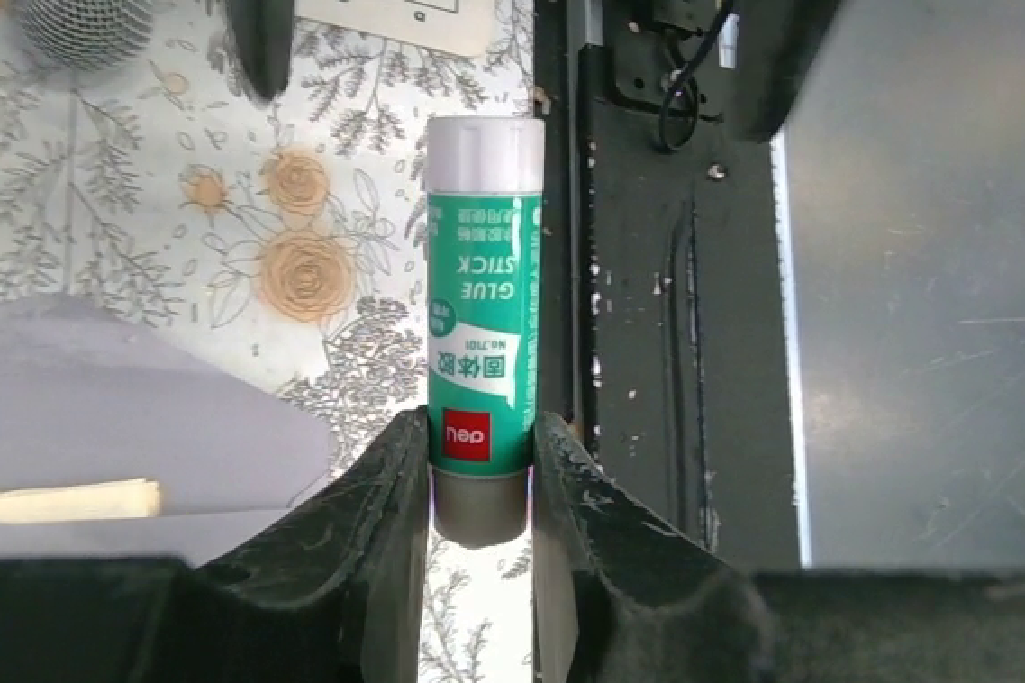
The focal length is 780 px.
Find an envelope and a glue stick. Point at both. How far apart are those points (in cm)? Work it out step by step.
Envelope: at (18, 395), depth ≈ 28.4 cm
Glue stick: at (485, 152), depth ≈ 12.2 cm
Difference in the image plane ≈ 18.1 cm
Depth difference = 28.4 - 12.2 = 16.2 cm
Total distance = √(difference in the image plane² + depth difference²) = √(18.1² + 16.2²) = 24.3 cm
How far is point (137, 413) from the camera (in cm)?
29.8
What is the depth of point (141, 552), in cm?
29.1
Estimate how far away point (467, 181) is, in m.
0.123
